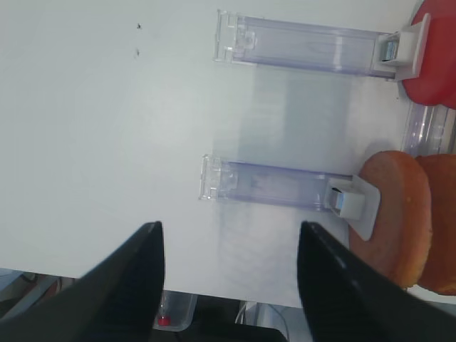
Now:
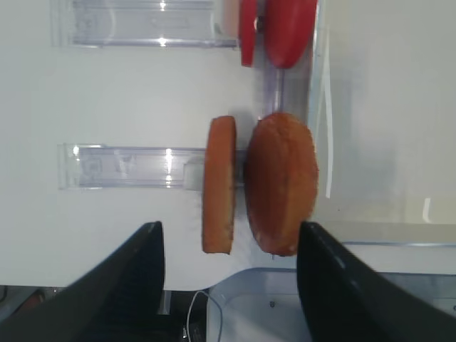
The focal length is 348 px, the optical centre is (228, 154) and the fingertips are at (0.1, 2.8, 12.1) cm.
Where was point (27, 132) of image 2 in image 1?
[172, 140]
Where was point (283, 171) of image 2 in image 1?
out of view
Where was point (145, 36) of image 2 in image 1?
[303, 59]
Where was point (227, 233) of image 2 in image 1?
[418, 273]
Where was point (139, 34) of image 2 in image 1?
[296, 56]
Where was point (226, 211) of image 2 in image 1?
[423, 253]
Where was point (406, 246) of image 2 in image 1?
out of view
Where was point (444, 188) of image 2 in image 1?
out of view
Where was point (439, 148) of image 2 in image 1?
out of view
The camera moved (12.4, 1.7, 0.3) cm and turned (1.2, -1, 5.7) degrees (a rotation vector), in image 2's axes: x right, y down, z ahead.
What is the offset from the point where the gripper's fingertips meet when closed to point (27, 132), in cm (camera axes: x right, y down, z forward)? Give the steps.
In image 1: (172, 140)
Lens distortion: small
With the camera's turn undone = (172, 140) rotated by (-1.2, 1, -5.7) degrees = (177, 153)
Shift in x = 177 - 27 = 150 px
Pixels from centre = 177 - 228 = -51 px
Depth = (focal length * move right - pixels from centre * move ahead) / shift = (348 * 12.4 - (-51) * 0.3) / 150 = (4315.2 - (-15.3)) / 150 = 4330.5 / 150 = 28.9 cm
Right of the camera: about -16.5 cm
Down from the camera: about -1.8 cm
Offset = (right, down, depth) - fingertips = (-16.5, -1.8, 28.9) - (0.1, 2.8, 12.1) = (-16.6, -4.6, 16.8) cm
Between the fingers? no
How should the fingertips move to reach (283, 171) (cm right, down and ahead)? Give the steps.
In image 1: out of view, so can't triangulate
Estimated depth: about 19.9 cm
Right of the camera = (x - centre x) * depth / focal length = (283 - 228) * 19.9 / 348 = 3.1 cm
Down from the camera = (y - centre y) * depth / focal length = (171 - 154) * 19.9 / 348 = 1.0 cm
Offset = (right, down, depth) - fingertips = (3.1, 1.0, 19.9) - (0.1, 2.8, 12.1) = (3.0, -1.8, 7.8) cm
Between the fingers? no
